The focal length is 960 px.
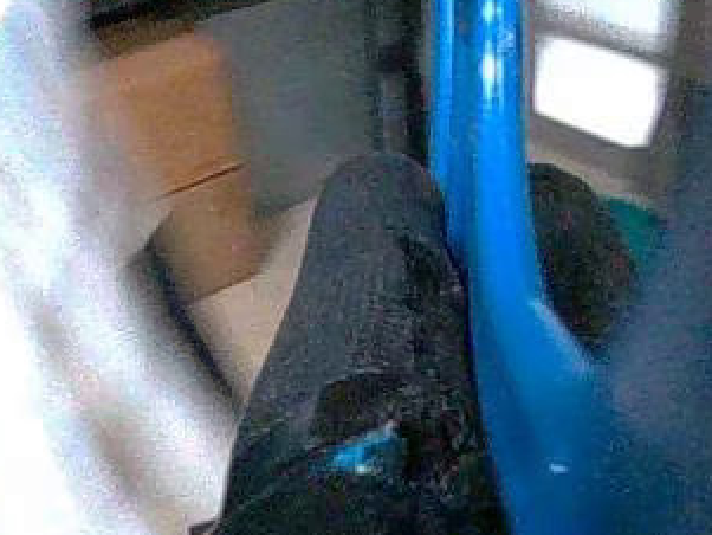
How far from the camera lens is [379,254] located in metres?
0.077

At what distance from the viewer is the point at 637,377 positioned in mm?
62

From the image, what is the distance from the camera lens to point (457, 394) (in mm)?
65

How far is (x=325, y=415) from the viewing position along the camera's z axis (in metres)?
0.063

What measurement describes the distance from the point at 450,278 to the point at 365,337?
10mm

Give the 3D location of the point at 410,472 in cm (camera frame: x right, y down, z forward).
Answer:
(0.3, 1.3, 6.2)

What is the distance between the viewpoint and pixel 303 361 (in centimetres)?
6.7

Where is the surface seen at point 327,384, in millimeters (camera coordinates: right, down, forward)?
(-2, 7, 64)

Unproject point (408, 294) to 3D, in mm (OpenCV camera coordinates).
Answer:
(4, 2, 72)

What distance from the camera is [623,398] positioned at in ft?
0.206

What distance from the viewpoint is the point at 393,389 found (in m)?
0.064

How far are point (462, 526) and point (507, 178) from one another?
0.97 inches

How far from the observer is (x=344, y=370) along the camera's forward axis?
0.065 metres

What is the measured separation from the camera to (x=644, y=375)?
0.203 ft
